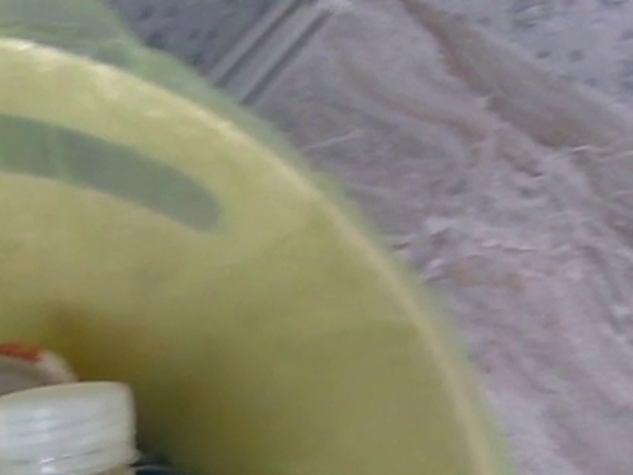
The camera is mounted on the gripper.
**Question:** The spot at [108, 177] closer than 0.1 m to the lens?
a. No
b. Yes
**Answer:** a

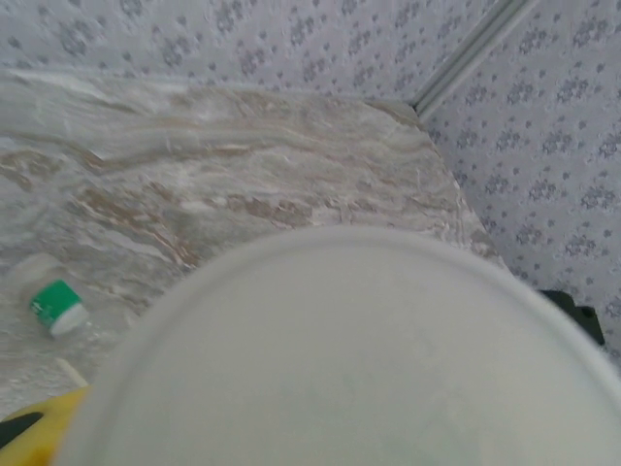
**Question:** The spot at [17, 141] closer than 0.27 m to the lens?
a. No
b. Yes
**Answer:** a

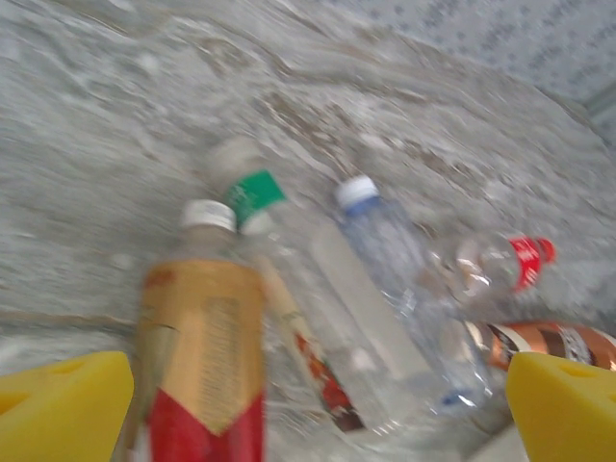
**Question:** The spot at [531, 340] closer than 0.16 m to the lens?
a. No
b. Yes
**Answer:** a

